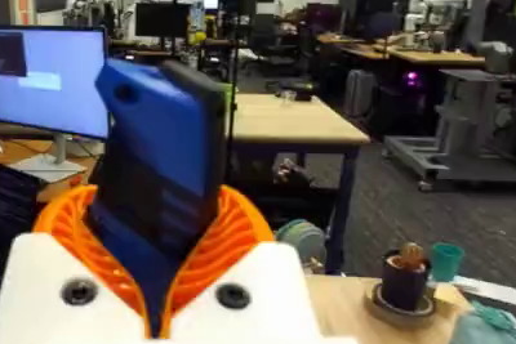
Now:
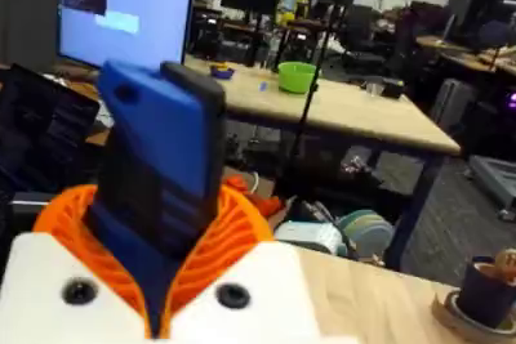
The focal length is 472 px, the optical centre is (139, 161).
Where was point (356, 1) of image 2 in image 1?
[259, 11]
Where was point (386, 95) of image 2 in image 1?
[299, 100]
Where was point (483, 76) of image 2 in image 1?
[380, 63]
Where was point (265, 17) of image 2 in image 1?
[178, 39]
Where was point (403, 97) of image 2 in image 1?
[314, 98]
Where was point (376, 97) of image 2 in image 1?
[291, 103]
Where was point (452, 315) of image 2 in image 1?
[379, 306]
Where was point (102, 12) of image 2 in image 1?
[24, 73]
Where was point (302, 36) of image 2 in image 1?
[215, 59]
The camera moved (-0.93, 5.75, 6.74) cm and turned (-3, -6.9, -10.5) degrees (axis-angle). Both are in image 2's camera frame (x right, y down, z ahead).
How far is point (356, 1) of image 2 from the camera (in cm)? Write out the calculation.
Same point in image 1: (259, 11)
Lens distortion: small
Corrected for the turn = (259, 11) rotated by (3, 6.9, 10.5) degrees = (354, 8)
Parallax in y = 8 − 1 = 7 px, too small to triangulate
Depth ≈ 581.7 cm
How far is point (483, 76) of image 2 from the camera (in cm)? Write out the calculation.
Same point in image 1: (380, 63)
Lens distortion: small
Corrected for the turn = (380, 63) rotated by (3, 6.9, 10.5) degrees = (477, 84)
Parallax in y = 84 − 76 = 8 px, too small to triangulate
Depth ≈ 433.4 cm
